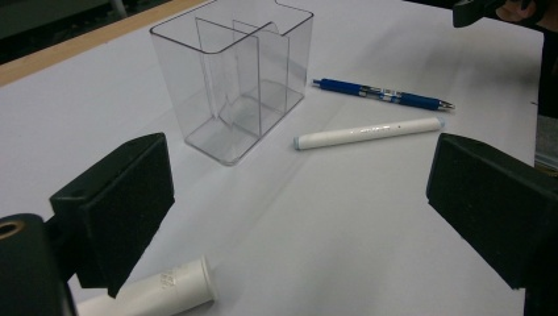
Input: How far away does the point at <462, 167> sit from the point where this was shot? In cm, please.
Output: Depth: 8 cm.
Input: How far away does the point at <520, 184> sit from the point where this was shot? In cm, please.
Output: The camera is 6 cm from the point at <520, 184>.
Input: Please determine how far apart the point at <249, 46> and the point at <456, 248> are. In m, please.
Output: Close to 0.20 m.
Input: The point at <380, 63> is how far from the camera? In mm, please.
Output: Around 360 mm.
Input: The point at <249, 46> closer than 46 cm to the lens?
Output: Yes.
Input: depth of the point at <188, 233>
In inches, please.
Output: Roughly 8 in from the viewpoint.
